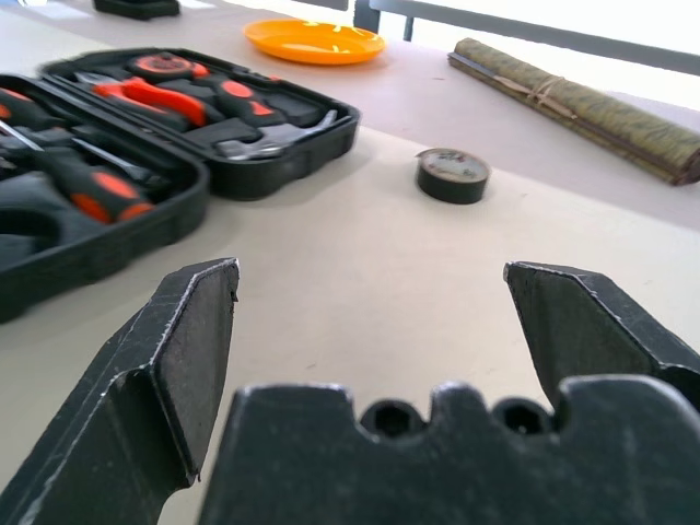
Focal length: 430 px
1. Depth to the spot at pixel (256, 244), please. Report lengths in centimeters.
23.5 cm.
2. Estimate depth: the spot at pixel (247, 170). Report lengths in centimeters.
25.4 cm.
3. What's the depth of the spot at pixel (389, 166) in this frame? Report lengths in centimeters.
32.9 cm.
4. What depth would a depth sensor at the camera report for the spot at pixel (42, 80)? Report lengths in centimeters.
33.4 cm.
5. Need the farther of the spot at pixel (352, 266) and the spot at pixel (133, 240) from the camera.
The spot at pixel (352, 266).
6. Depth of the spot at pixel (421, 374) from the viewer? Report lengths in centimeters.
17.6 cm.
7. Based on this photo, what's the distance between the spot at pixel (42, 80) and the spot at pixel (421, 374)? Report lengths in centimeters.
36.0 cm.
